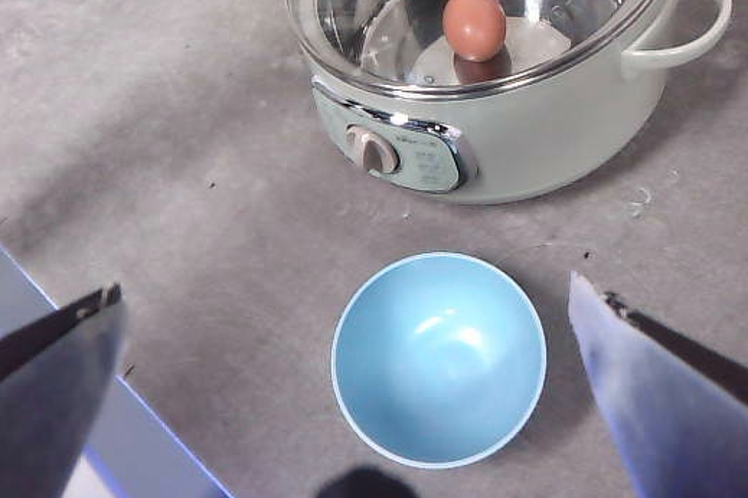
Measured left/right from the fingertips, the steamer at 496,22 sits 9.6 centimeters right.
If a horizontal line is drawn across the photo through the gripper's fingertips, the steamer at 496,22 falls above it.
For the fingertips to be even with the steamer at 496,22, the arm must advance 33.3 centimeters.
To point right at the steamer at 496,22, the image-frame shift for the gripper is up.
